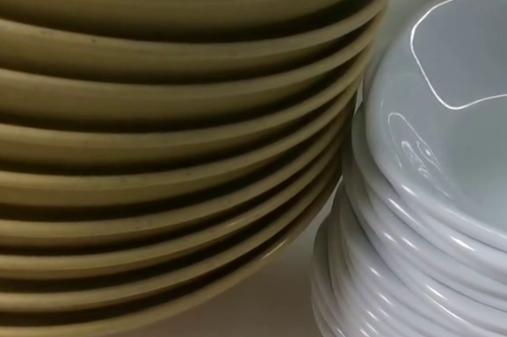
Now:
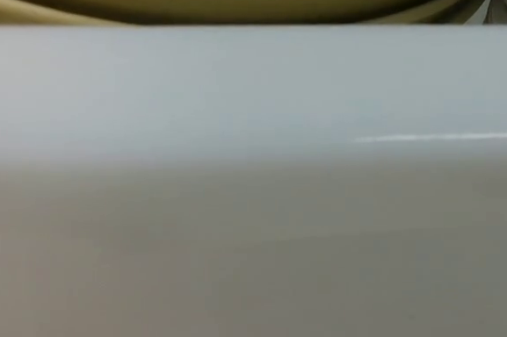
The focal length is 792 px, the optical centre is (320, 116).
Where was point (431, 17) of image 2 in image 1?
[288, 223]
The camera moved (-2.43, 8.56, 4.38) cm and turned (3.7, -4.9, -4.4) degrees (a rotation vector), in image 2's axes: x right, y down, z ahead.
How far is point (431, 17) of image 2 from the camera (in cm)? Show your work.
In image 1: (288, 223)
Lens distortion: small
Corrected for the turn = (288, 223) rotated by (-3.7, 4.9, 4.4) degrees = (346, 275)
Disparity in y = 275 - 17 = 258 px
Pixels from centre = 275 - 116 = 159 px
Depth = (focal length × move down - pixels from centre × move ahead) / disparity = (792 × 8.56 - 159 × 4.38) / 258 = (6779.52 - 696.42) / 258 = 6083.1 / 258 = 23.6 cm
